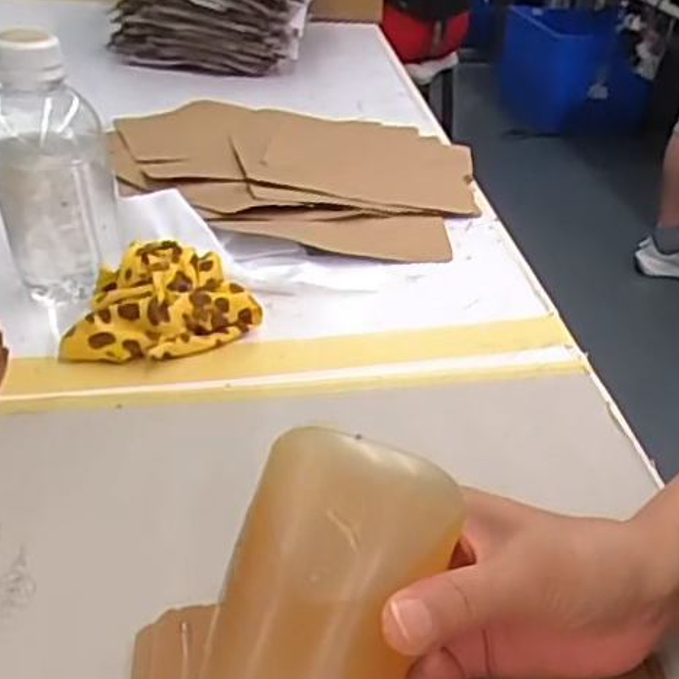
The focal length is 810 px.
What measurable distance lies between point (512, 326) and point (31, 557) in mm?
324

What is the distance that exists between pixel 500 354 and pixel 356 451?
29.3 centimetres

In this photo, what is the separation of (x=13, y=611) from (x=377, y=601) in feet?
0.627

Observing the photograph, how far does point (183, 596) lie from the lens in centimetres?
34.5

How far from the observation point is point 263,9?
1037 mm

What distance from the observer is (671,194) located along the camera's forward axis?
2.335m

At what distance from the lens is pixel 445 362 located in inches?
19.81

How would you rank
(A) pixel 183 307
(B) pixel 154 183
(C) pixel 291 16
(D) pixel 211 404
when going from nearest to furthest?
(D) pixel 211 404 < (A) pixel 183 307 < (B) pixel 154 183 < (C) pixel 291 16

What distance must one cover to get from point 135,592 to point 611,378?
6.302ft

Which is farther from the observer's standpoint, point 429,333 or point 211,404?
point 429,333

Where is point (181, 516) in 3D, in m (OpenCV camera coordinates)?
(-0.073, 0.083, 0.382)

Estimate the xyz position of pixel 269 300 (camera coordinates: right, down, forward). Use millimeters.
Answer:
(-47, -25, 579)

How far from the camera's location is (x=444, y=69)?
2.732 m

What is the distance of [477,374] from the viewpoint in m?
0.497

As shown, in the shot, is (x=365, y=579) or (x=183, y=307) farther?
(x=183, y=307)

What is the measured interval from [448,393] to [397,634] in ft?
0.903

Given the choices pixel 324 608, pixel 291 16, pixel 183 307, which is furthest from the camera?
pixel 291 16

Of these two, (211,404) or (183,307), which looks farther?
(183,307)

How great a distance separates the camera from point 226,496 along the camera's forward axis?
0.391 metres

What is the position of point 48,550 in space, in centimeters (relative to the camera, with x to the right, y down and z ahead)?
(-12.9, 9.5, 37.1)

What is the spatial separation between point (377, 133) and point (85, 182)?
44.9cm

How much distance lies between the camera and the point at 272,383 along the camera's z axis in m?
0.483

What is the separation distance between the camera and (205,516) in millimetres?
382
